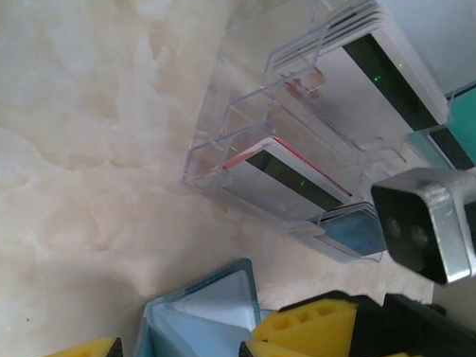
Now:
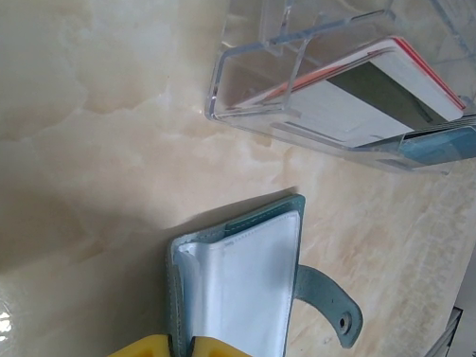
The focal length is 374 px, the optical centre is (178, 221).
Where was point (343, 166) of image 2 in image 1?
[289, 243]
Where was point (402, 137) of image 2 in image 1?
[320, 217]
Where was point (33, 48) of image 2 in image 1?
[90, 130]
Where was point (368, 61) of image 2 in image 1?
[263, 149]
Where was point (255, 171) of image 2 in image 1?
[216, 227]
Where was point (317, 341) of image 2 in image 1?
out of view
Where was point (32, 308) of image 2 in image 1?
[61, 271]
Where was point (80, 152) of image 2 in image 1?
[105, 185]
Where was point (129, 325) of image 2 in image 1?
[118, 311]
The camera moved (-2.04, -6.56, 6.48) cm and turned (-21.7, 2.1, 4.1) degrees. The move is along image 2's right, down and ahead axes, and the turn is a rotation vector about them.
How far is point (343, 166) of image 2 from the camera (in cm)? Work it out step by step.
Same point in image 1: (289, 243)
Lens distortion: small
Without the rotation = (289, 243) rotated by (21.7, -2.1, -4.1) degrees = (276, 90)
Parallax in y = 90 - 166 = -76 px
Pixels from centre = 90 - 221 = -131 px
Depth = (focal length · move down - pixels from centre · move ahead) / parallax = (374 · (-6.56) - (-131) · 6.48) / (-76) = (-2453.44 - (-848.88)) / (-76) = -1604.56 / (-76) = 21.1 cm
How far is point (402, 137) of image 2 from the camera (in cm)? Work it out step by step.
Same point in image 1: (320, 217)
Lens distortion: small
Without the rotation = (320, 217) rotated by (21.7, -2.1, -4.1) degrees = (310, 58)
Parallax in x = 310 - 402 = -92 px
Pixels from centre = 310 - 178 = 132 px
Depth = (focal length · move right - pixels from centre · move ahead) / parallax = (374 · (-2.04) - 132 · 6.48) / (-92) = (-762.96 - 855.36) / (-92) = -1618.32 / (-92) = 17.6 cm
